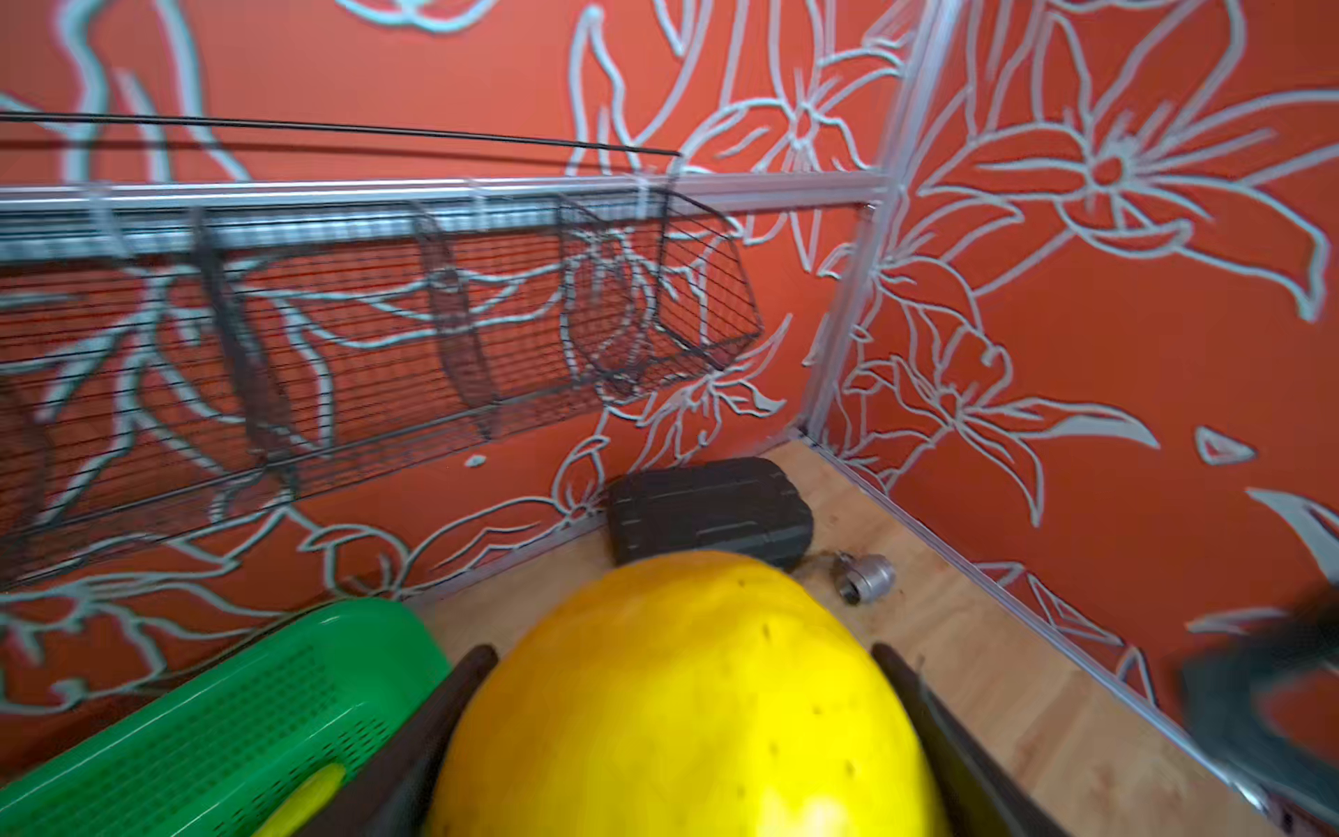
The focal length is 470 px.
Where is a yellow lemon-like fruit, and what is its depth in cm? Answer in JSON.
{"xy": [690, 704], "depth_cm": 5.5}
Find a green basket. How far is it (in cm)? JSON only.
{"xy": [300, 704], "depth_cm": 38.8}
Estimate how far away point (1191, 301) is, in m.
0.459
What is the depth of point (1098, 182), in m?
0.493
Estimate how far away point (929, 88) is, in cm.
59.7
